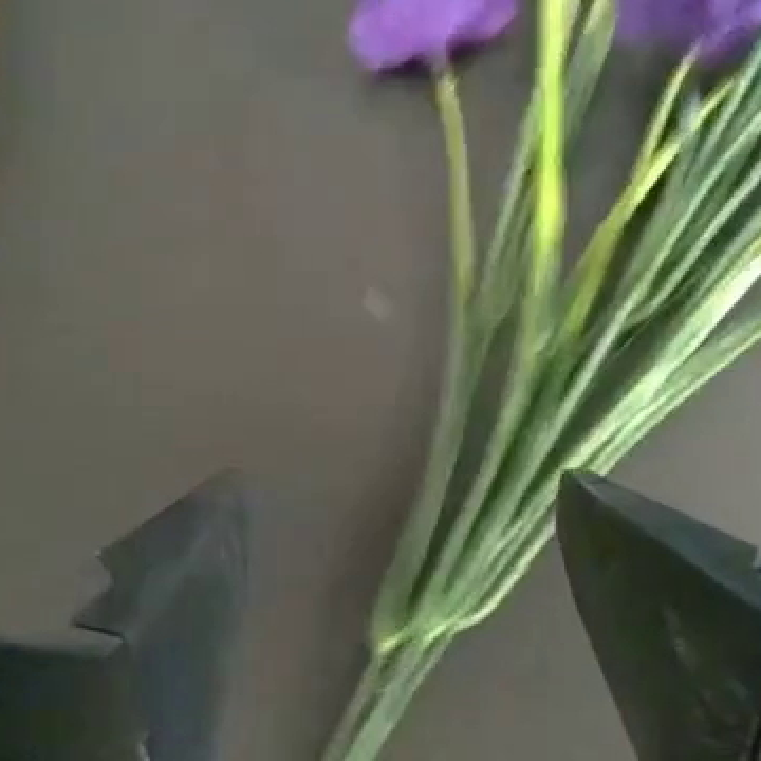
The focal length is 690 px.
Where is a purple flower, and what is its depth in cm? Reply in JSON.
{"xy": [402, 30], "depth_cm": 14.4}
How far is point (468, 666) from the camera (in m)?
0.142
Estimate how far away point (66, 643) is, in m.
0.056
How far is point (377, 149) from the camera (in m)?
0.157
